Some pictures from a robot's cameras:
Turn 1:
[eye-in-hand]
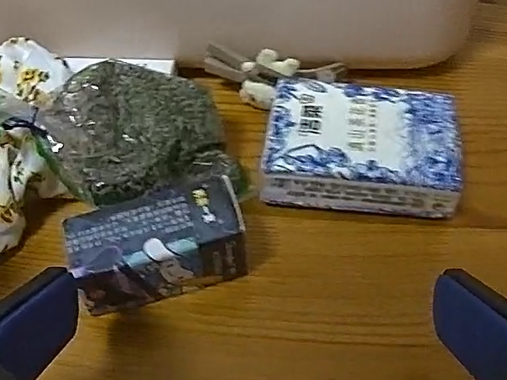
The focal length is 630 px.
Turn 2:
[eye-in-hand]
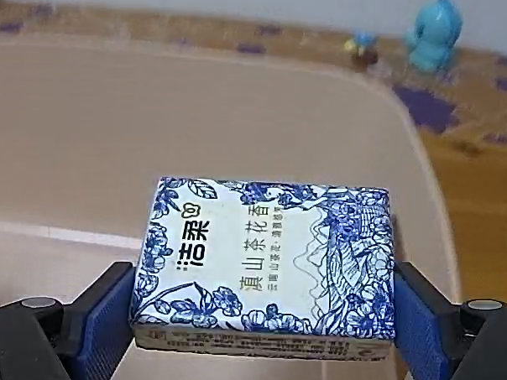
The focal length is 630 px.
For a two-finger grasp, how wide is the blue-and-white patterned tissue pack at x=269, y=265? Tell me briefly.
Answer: Around 2.2 in, I'd say.
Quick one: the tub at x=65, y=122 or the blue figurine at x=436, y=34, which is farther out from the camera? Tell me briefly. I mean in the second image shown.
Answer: The blue figurine is further.
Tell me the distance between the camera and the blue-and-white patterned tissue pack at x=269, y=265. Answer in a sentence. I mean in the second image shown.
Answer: The blue-and-white patterned tissue pack at x=269, y=265 sits about 5.1 in away.
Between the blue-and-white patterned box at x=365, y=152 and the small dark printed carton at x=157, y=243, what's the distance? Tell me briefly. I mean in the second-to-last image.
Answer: roughly 2.7 in
